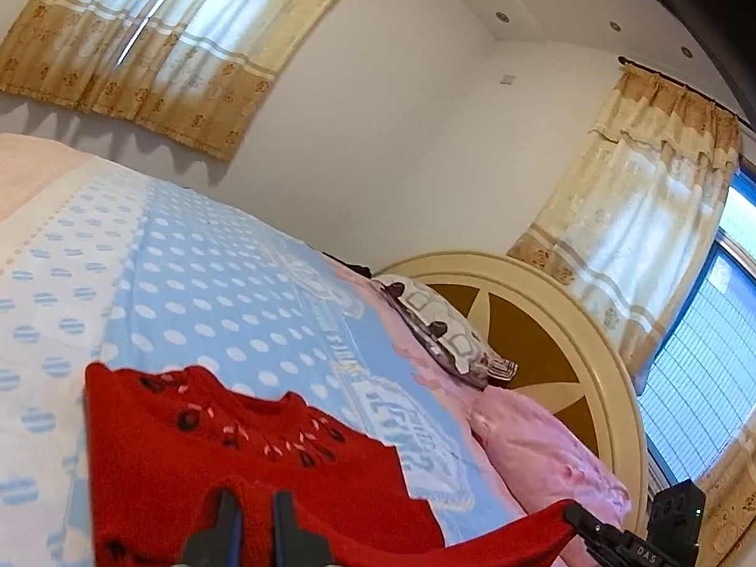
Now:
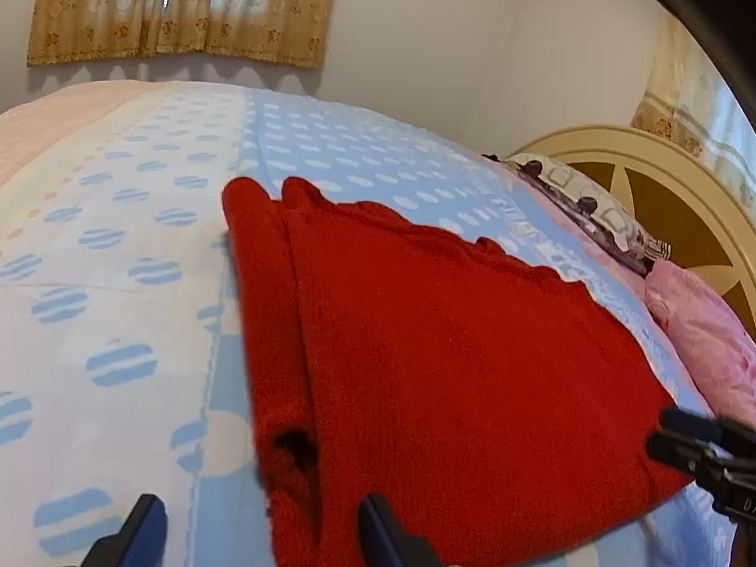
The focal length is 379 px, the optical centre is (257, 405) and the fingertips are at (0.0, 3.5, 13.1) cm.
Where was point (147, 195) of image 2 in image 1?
[38, 337]
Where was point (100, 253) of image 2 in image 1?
[2, 395]
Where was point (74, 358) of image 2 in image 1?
out of view
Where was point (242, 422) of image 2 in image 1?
[84, 536]
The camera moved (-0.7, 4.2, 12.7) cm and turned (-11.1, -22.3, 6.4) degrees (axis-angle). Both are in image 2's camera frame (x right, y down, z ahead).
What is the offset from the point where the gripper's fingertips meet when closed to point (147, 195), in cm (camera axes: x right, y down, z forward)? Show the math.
Same point in image 1: (38, 337)
Lens distortion: too large to triangulate
Estimated depth ≈ 25.8 cm
Right of the camera ≈ -8.7 cm
Down from the camera ≈ -16.6 cm
From the fingertips = (right, down, depth) - fingertips = (-8.7, -16.6, 25.8) - (0.0, 3.5, 13.1) = (-8.7, -20.1, 12.7) cm
If I closed now, would that point be between the fingertips? no
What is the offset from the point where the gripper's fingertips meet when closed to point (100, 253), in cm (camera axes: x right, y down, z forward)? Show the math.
Same point in image 1: (2, 395)
Lens distortion: too large to triangulate
Estimated depth ≈ 20.1 cm
Right of the camera ≈ -9.5 cm
Down from the camera ≈ -9.1 cm
From the fingertips = (right, down, depth) - fingertips = (-9.5, -9.1, 20.1) - (0.0, 3.5, 13.1) = (-9.5, -12.6, 7.0) cm
If I closed now, would that point be between the fingertips? no
